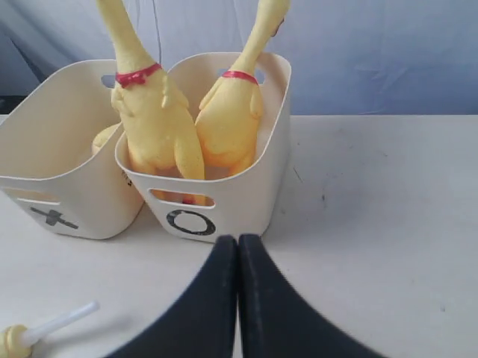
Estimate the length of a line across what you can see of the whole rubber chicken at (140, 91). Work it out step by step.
Physical size: about 7.0 cm
Endpoints: (111, 100), (174, 82)
Size in the image = sqrt((174 - 111)^2 + (100 - 82)^2) = 66 px
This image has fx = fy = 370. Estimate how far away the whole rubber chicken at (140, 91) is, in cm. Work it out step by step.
Depth = focal length * physical size / size in the image = 370 * 7.0 / 66 = 39.2 cm
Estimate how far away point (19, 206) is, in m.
0.483
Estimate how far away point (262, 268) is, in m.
0.092
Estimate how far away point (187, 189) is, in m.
0.380
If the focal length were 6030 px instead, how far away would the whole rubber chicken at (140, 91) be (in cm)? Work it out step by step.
Depth = focal length * physical size / size in the image = 6030 * 7.0 / 66 = 639.5 cm
